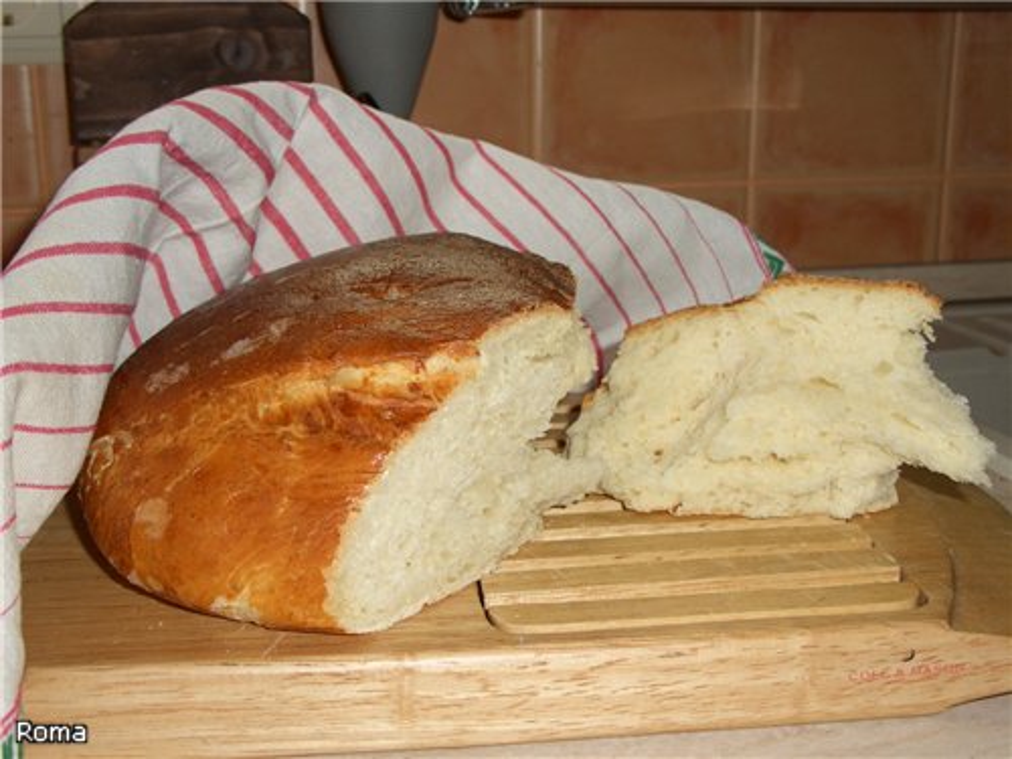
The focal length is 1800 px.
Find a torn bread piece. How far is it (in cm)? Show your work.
Location: (782, 405)
Edges: (571, 430), (960, 397)
Span in pixels = √((960 - 571)² + (430 - 397)²) = 390 px
True span ≈ 17.8 cm
Depth = focal length · true span / span in pixels = 1800 · 17.8 / 390 = 82.2 cm
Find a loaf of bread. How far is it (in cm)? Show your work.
Location: (343, 434)
Edges: (96, 535), (585, 332)
Span in pixels = √((585 - 96)² + (535 - 332)²) = 529 px
True span ≈ 21.8 cm
Depth = focal length · true span / span in pixels = 1800 · 21.8 / 529 = 74.2 cm
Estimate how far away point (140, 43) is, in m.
1.074
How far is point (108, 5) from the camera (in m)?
1.079
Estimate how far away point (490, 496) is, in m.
0.772
